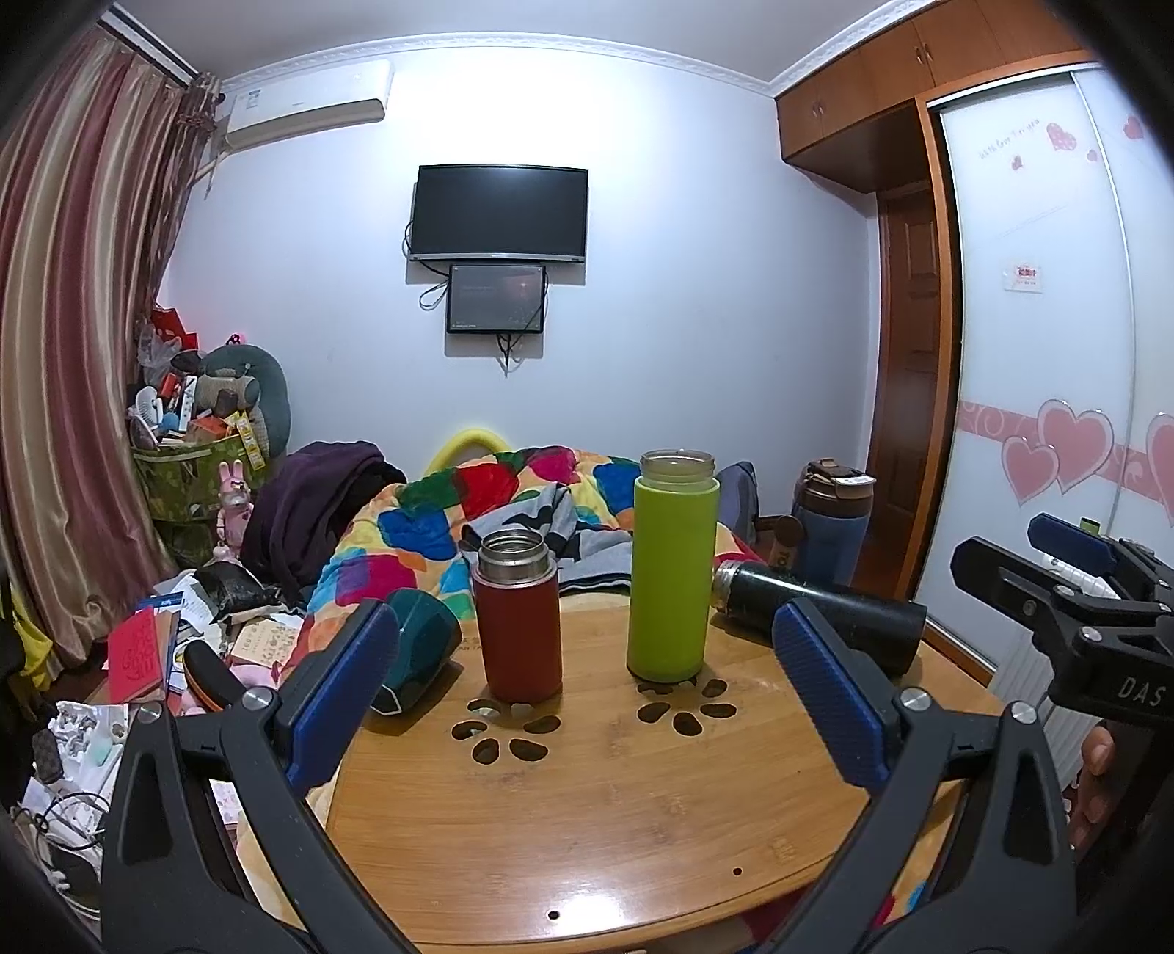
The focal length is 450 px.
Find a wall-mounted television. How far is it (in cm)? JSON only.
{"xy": [527, 213], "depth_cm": 166.6}
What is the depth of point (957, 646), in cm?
108.2
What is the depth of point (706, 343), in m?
2.034
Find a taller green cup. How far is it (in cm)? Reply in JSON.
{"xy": [674, 534], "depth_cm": 30.7}
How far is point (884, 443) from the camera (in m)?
2.205
